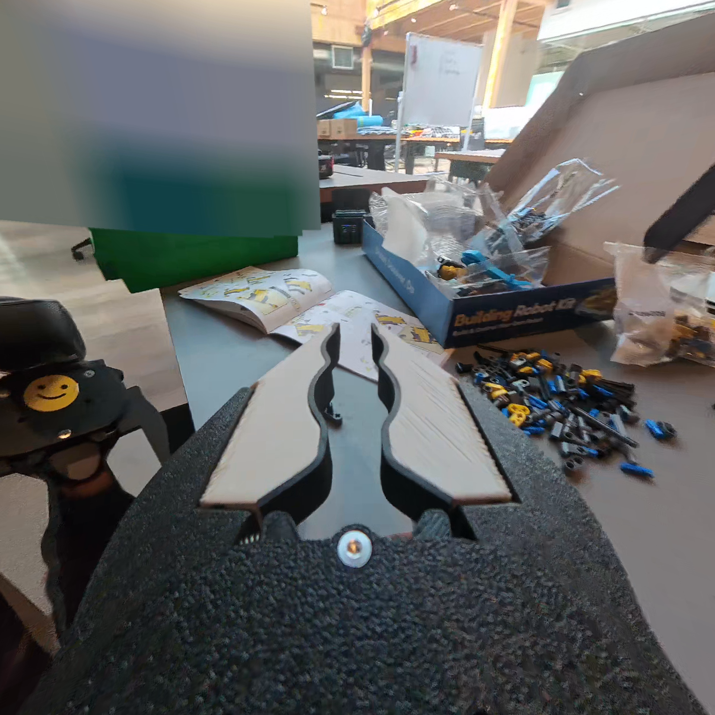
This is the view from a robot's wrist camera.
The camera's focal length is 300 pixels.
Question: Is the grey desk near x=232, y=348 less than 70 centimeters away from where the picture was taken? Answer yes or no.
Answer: Yes

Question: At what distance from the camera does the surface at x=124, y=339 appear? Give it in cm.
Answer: 157.1

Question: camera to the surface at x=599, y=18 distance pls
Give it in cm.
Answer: 479.8

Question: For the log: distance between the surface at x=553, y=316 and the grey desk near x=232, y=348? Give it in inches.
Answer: 13.6

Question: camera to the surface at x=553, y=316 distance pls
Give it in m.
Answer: 0.324

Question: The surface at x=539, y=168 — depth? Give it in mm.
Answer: 502

